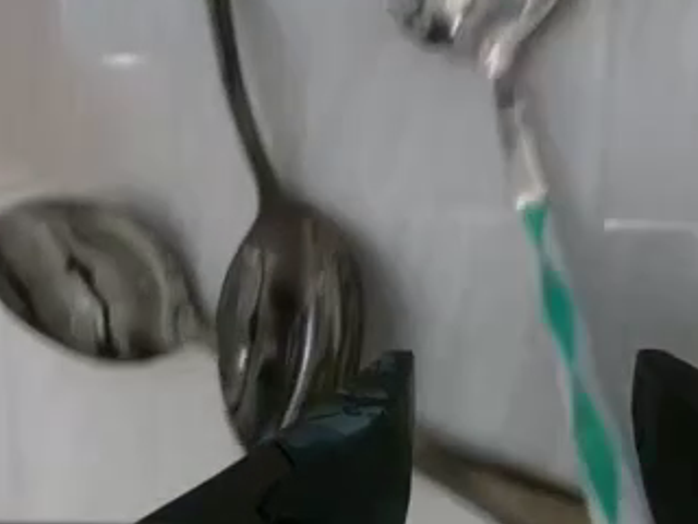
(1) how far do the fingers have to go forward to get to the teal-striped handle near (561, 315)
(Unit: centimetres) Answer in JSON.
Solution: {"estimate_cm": 2.1}
